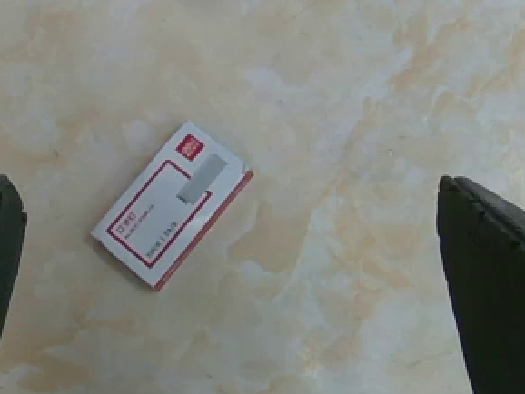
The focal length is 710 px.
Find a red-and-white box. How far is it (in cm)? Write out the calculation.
Location: (186, 187)
Edge pixels: (124, 262), (220, 146)
Apparent span = sqrt((220 - 124)**2 + (262 - 146)**2) = 151 px
Real span ~ 6.6 cm
Distance from the camera = focal length * real span / apparent span = 710 * 6.6 / 151 = 31.0 cm
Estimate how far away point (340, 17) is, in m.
0.35
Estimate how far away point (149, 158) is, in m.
0.34
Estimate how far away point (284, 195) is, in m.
0.33
